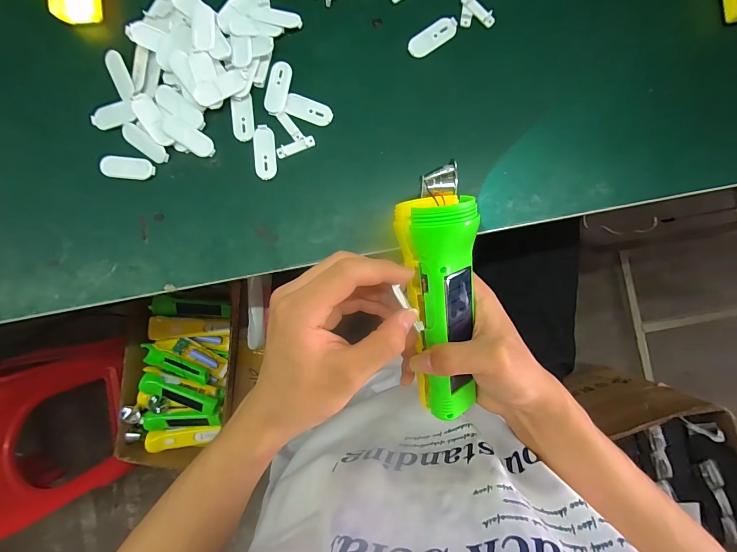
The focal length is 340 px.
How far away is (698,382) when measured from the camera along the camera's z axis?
104.3 centimetres

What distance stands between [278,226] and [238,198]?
0.048 meters

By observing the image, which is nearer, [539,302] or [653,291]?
[539,302]

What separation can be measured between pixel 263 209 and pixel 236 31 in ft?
0.545

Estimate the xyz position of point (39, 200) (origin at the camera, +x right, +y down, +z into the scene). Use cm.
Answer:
(-32.1, -7.4, 32.8)

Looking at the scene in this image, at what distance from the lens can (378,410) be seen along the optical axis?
0.362m

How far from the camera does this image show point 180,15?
0.317m

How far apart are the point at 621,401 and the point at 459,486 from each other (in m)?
0.785

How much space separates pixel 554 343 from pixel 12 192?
0.637 metres

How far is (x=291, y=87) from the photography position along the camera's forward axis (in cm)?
31.6

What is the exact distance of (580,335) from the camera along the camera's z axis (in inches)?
44.54

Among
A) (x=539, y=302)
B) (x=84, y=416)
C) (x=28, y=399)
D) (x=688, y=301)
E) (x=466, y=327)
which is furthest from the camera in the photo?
(x=84, y=416)

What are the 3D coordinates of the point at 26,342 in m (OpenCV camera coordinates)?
(-1.068, 0.209, 1.048)

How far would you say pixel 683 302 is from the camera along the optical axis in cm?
103.3

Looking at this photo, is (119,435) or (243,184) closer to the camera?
(243,184)

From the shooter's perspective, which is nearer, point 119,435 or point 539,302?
point 539,302

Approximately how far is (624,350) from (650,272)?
0.907 feet

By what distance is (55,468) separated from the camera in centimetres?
110.3

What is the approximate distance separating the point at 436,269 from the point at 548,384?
119 millimetres

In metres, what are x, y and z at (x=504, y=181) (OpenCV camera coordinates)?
(0.126, -0.088, 0.311)

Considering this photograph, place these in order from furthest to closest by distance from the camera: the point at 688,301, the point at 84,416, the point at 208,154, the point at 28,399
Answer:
the point at 84,416 > the point at 688,301 > the point at 28,399 > the point at 208,154

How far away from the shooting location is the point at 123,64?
0.319 metres

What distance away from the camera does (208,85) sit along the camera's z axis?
0.306m
